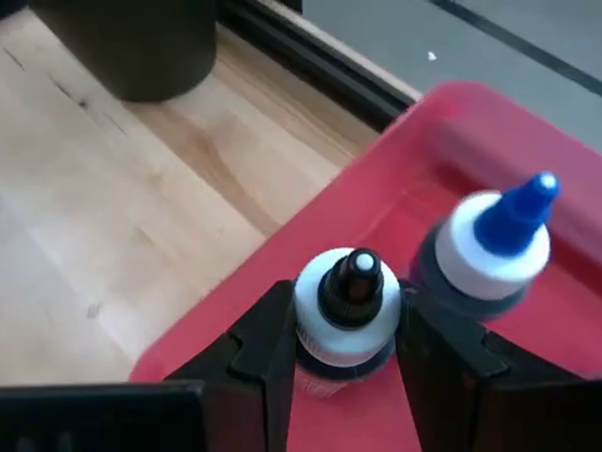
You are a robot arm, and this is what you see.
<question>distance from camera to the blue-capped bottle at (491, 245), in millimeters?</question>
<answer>approximately 105 millimeters</answer>
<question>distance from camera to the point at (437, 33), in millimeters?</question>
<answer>approximately 1509 millimeters</answer>
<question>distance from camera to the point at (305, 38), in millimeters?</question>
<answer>approximately 261 millimeters</answer>
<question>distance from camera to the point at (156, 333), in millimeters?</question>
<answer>approximately 196 millimeters</answer>
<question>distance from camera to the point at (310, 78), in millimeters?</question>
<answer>approximately 262 millimeters</answer>
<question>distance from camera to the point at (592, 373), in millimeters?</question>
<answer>approximately 179 millimeters</answer>
